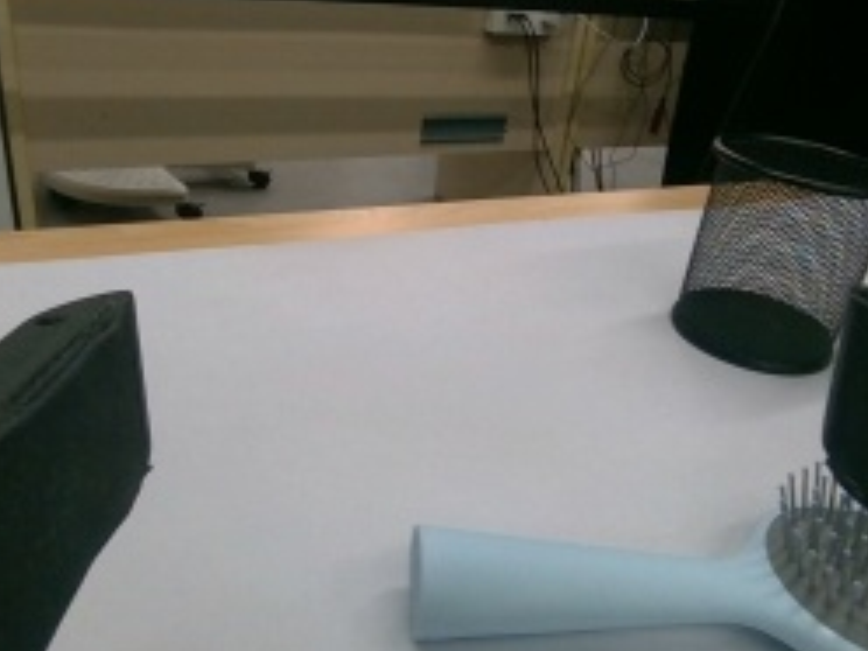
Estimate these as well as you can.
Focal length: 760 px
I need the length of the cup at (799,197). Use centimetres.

12.3 centimeters

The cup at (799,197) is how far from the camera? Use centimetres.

33.9 centimeters

